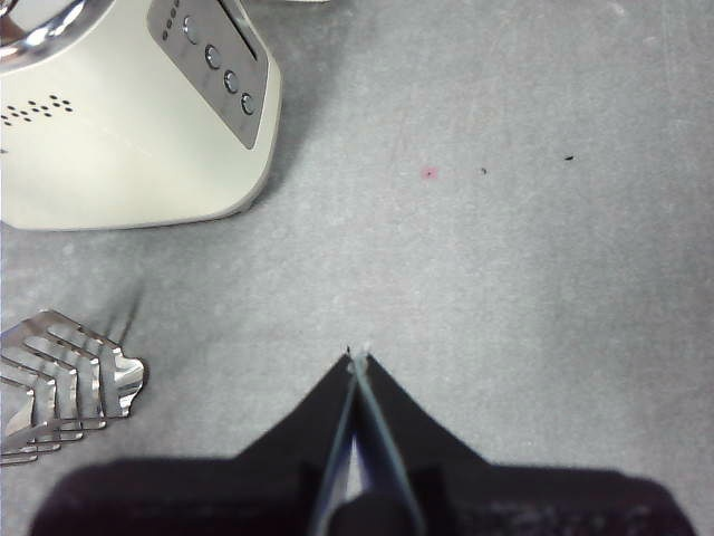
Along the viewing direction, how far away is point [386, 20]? Around 41.1cm
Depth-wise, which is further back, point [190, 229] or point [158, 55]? Point [190, 229]
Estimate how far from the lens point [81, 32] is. Around 22.2cm
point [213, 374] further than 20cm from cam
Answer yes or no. Yes
